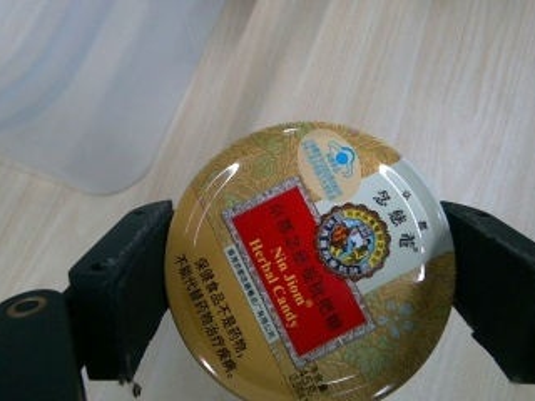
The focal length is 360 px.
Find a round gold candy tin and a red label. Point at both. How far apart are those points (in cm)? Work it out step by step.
Round gold candy tin: at (310, 269), depth ≈ 8.2 cm
Red label: at (310, 296), depth ≈ 8.1 cm
Difference in the image plane ≈ 0.6 cm
Depth difference = 8.2 − 8.1 = 0.1 cm
Distance = √(difference in the image plane² + depth difference²) = √(0.6² + 0.1²) = 0.6 cm
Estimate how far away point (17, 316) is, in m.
0.06
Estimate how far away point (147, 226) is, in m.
0.08
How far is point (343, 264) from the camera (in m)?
0.08
